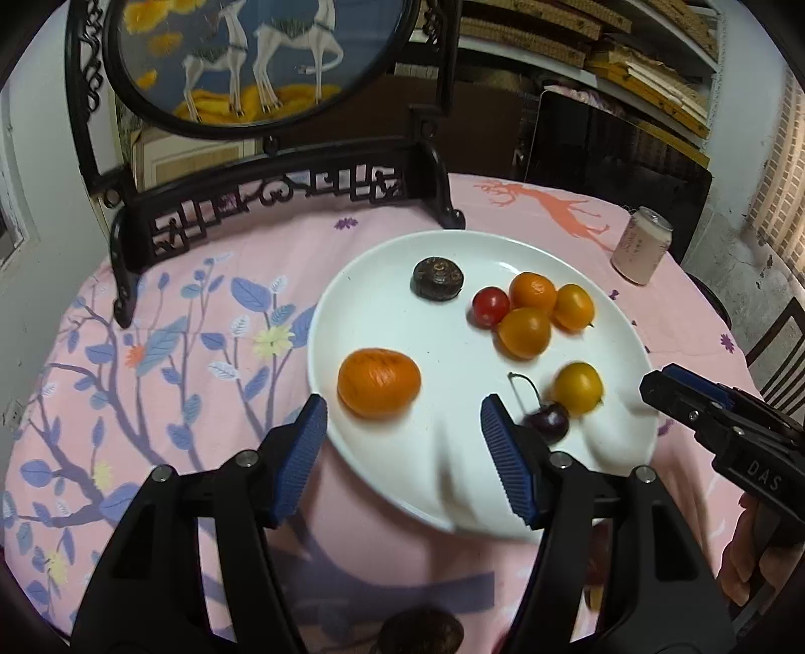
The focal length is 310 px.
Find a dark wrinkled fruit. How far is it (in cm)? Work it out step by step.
Position in the image: (437, 277)
Edges: (413, 274), (462, 283)
Apparent size = sqrt((462 - 413)^2 + (283 - 274)^2) = 50 px
Real size: about 4.0 cm
Distance from the camera = focal length * real size / apparent size = 310 * 4.0 / 50 = 24.8 cm
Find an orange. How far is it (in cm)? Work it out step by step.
Position in the image: (378, 382)
Edges: (337, 378), (419, 390)
Apparent size = sqrt((419 - 337)^2 + (390 - 378)^2) = 83 px
Real size: about 4.4 cm
Distance from the camera = focal length * real size / apparent size = 310 * 4.4 / 83 = 16.4 cm
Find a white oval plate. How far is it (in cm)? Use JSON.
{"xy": [428, 462], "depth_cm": 16.1}
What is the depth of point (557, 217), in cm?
41.0
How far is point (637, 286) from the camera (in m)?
0.315
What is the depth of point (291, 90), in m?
0.219
